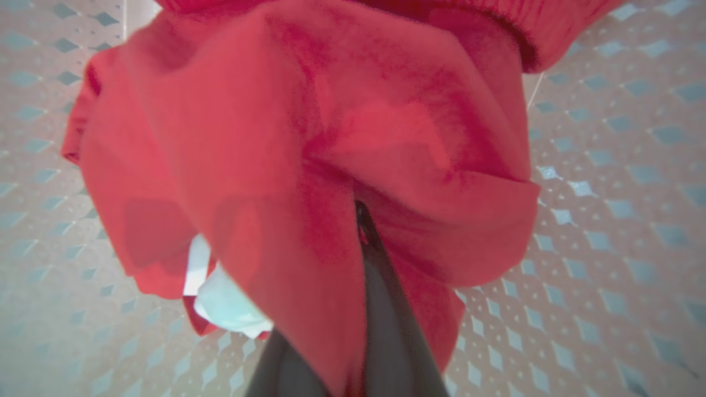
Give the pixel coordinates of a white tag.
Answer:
(220, 304)

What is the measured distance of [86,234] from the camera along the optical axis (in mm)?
129

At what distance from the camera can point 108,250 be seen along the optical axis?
0.133 metres

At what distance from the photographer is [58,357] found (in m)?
0.097

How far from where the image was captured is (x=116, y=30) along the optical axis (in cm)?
12.2

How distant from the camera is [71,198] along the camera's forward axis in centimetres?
12.6
